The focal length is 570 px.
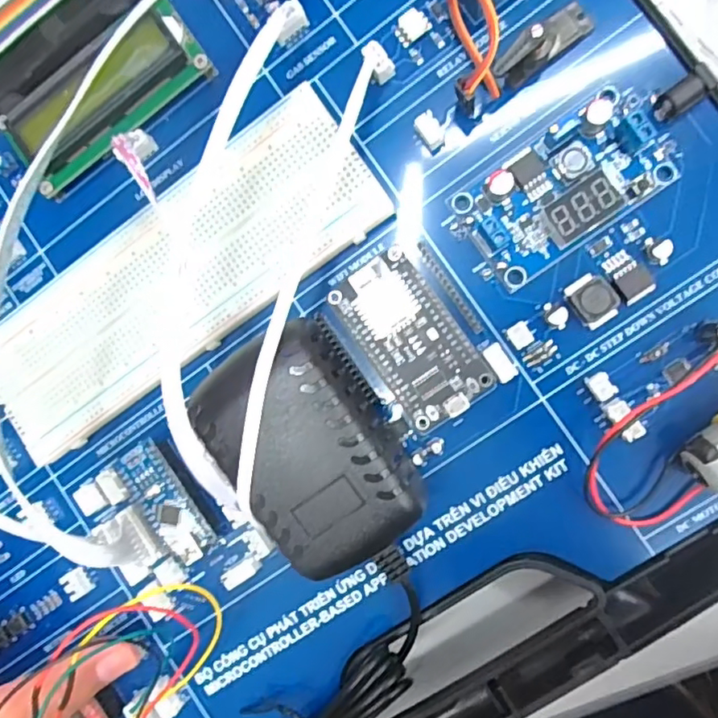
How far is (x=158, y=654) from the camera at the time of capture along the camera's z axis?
0.224 metres

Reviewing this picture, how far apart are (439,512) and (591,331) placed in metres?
0.083

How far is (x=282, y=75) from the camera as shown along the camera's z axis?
0.207 meters

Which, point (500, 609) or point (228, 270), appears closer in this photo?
point (228, 270)

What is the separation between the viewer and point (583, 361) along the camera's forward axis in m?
0.196

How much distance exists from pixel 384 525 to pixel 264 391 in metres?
0.056

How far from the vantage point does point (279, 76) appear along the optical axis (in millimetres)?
207

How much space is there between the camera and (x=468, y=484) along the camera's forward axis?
0.204 meters

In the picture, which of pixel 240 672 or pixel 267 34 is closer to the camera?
pixel 267 34

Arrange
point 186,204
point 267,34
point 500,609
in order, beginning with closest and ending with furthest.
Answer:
point 267,34
point 186,204
point 500,609

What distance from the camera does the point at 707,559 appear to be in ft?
0.663

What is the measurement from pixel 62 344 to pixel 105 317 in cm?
2.1

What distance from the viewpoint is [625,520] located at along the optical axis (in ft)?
0.639

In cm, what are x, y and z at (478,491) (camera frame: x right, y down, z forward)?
(4.3, 4.7, 20.3)

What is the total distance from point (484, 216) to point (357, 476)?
9.9 centimetres

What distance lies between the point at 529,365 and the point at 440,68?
0.357ft

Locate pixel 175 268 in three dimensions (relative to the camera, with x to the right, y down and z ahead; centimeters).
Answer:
(-6.7, -3.3, 20.7)

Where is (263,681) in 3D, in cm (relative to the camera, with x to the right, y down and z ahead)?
(-3.7, 12.4, 21.9)

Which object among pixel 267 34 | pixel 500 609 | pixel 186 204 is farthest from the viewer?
pixel 500 609

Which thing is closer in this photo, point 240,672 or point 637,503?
point 637,503

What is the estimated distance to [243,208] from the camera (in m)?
0.205

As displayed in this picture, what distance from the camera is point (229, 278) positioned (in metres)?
0.205

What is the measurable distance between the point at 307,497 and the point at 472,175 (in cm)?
12.3
